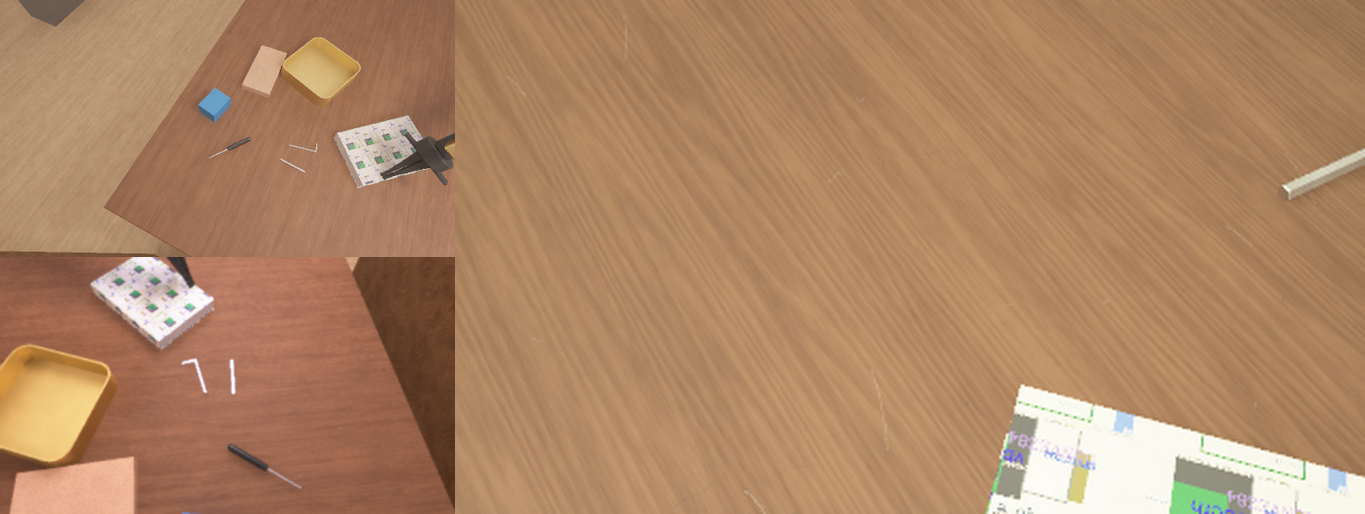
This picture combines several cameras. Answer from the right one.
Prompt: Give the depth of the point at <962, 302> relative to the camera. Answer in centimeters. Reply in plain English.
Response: From where the picture was taken, the point at <962, 302> is about 24.3 centimeters away.

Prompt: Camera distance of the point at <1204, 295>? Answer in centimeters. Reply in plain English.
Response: In camera coordinates, the point at <1204, 295> has a depth of 24.7 centimeters.

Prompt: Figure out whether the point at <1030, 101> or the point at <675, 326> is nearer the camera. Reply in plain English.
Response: The point at <675, 326> and the point at <1030, 101> differ in depth, and the closer of them is the point at <675, 326>.

